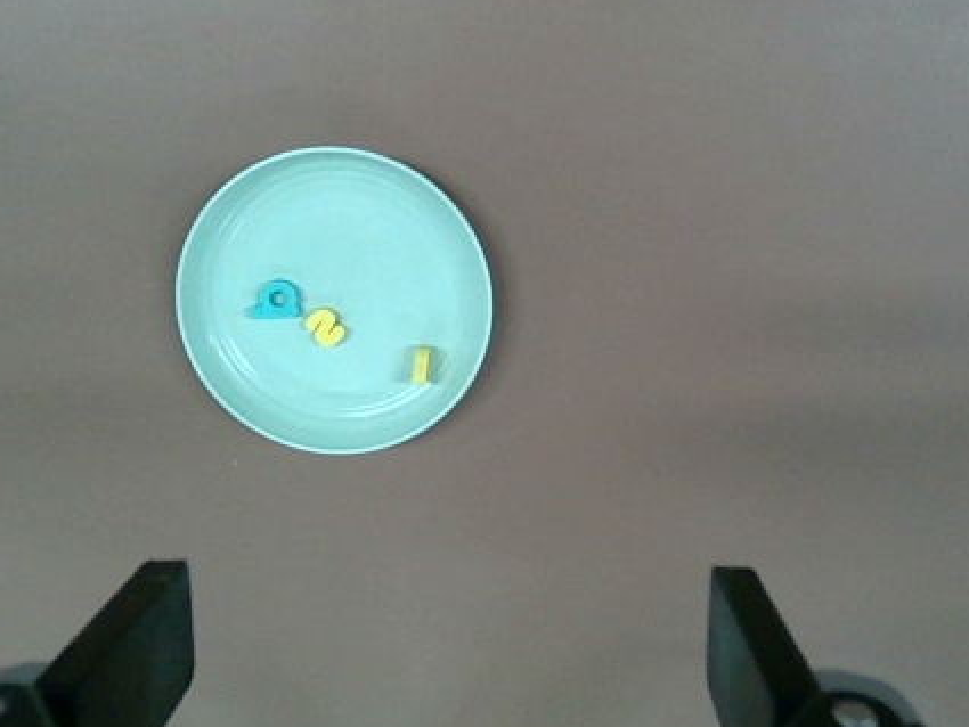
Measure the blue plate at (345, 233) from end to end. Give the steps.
Actual size ~ 19.9 cm
Endpoints: (176, 300), (491, 300)
Size in the image = 491 - 176 = 315 px
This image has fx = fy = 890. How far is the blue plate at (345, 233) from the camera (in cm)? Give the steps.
Depth = focal length * actual size / size in the image = 890 * 19.9 / 315 = 56.2 cm
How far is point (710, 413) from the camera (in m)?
0.592
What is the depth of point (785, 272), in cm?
57.3
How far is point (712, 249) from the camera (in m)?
0.570
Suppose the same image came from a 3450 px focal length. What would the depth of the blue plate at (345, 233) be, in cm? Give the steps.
Depth = focal length * actual size / size in the image = 3450 * 19.9 / 315 = 218.0 cm
